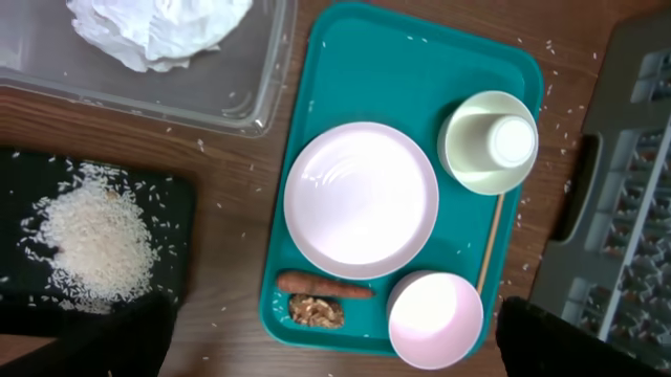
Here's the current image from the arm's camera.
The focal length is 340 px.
Input: Should the camera pan right to bring the black tray at (21, 178) to the centre of the shot?
Output: no
Input: Someone mistakenly called the bigger of these two the smaller one. Which did they call smaller, the brown crumbly chunk or the flat white plate at (362, 199)?
Output: the flat white plate
